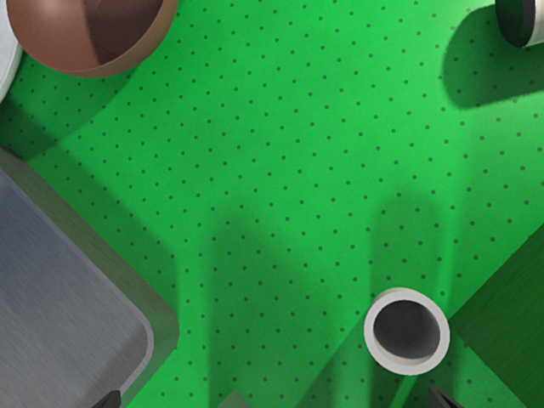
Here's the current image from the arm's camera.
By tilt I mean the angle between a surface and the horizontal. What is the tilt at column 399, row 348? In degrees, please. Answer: 86
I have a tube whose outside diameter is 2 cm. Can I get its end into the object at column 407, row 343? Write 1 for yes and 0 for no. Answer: 1
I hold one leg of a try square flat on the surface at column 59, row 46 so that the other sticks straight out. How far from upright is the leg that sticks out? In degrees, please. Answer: 50
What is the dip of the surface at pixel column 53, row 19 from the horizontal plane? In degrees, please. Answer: 50
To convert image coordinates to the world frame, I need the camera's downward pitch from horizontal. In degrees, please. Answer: 77
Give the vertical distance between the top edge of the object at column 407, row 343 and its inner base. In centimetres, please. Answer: 5
